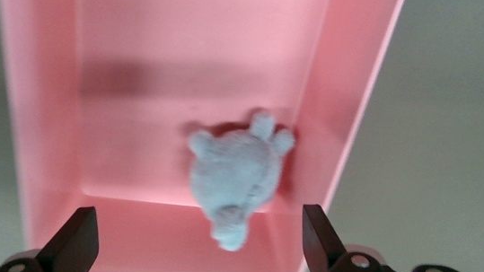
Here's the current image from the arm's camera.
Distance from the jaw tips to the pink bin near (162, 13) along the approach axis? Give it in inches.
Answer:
6.1 inches
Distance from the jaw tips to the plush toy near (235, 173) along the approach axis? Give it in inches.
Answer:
5.4 inches
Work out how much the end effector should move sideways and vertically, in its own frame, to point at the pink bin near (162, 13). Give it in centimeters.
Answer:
left by 4.1 centimeters, up by 10.5 centimeters
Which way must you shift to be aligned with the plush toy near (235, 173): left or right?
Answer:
right
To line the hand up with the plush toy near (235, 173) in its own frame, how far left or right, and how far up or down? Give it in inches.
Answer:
right by 0.9 inches, down by 1.3 inches
